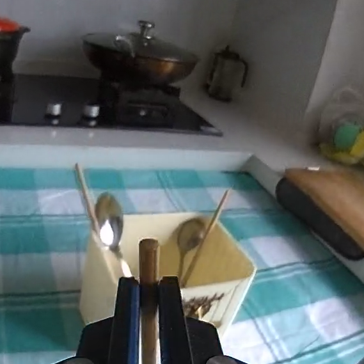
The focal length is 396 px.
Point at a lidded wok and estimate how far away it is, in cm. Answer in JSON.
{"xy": [142, 56], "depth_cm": 88.9}
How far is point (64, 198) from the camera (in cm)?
69.4
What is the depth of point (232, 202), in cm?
80.2
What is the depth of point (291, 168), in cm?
84.0
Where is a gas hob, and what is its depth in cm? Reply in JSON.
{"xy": [59, 107], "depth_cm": 85.0}
